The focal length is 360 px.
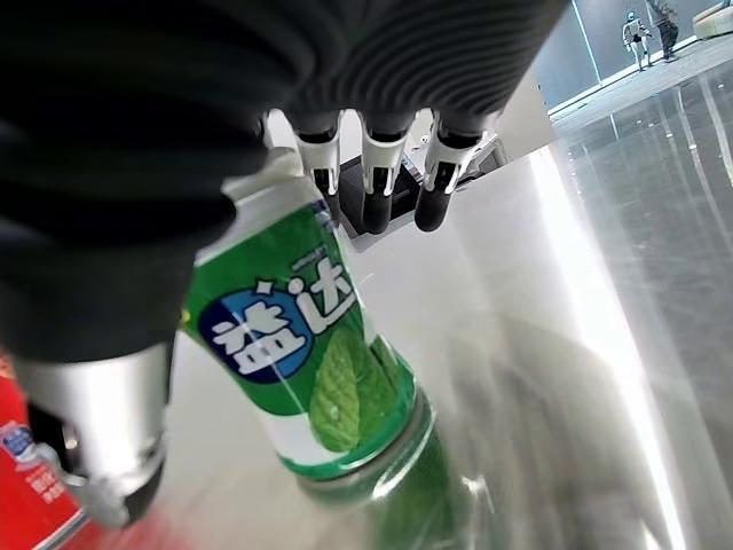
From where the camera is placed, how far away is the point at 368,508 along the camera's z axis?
4.45 inches

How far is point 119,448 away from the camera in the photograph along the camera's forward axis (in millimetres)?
62

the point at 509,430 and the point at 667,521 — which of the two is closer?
the point at 667,521

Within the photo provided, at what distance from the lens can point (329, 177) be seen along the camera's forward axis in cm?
15.9

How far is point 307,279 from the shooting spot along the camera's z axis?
0.10 metres

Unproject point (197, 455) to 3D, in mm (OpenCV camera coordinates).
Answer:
(-85, 91, 204)

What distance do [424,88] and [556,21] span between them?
0.02 metres

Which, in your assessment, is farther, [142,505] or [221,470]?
[221,470]

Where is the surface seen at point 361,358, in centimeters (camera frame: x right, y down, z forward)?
(0.4, 2.0, 11.1)

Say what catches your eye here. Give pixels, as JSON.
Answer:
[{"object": "green bottle", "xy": [316, 368]}]

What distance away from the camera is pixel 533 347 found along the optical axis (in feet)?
0.47

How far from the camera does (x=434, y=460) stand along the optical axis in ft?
0.39

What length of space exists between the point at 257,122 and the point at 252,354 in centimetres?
6.3

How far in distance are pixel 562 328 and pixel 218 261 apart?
5.23 inches

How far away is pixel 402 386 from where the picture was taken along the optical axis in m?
0.12

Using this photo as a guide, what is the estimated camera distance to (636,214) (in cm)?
20.2

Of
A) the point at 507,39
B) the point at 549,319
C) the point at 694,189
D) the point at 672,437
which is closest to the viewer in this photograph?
the point at 507,39

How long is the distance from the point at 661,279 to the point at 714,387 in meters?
0.06
